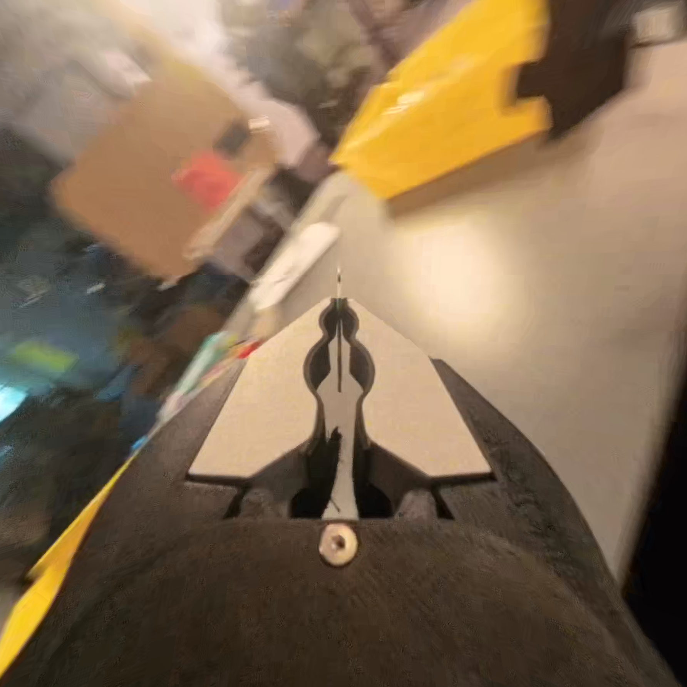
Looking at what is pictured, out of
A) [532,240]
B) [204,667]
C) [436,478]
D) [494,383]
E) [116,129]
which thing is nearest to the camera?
[204,667]

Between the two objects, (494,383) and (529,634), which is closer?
(529,634)

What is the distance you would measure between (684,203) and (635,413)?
0.506 feet

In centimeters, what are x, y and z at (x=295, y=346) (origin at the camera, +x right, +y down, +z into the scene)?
(-1.5, 0.1, 10.1)

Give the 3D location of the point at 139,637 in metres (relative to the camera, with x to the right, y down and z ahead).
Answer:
(-0.027, 0.039, 0.042)

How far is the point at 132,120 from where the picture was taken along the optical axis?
0.50m

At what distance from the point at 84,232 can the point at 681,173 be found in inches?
185.71

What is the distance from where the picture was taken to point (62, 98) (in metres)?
2.97

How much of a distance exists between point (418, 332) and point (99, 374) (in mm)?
4855

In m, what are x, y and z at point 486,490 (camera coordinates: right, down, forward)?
(0.029, 0.029, 0.063)

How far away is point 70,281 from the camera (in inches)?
141.75

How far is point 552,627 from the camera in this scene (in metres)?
0.04

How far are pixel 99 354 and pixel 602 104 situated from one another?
496.7 centimetres

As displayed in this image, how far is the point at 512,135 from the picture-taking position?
14.16 inches

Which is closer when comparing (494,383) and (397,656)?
(397,656)

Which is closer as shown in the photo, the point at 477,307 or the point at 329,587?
the point at 329,587

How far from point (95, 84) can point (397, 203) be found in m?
4.43

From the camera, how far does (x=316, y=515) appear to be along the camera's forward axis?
0.28m

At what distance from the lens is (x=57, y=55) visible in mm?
2864

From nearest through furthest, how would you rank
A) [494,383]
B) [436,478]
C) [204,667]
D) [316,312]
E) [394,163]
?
1. [204,667]
2. [436,478]
3. [316,312]
4. [494,383]
5. [394,163]

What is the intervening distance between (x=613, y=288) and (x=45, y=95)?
15.455 ft

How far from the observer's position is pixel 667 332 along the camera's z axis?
17.9 centimetres

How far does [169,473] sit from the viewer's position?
0.07 m
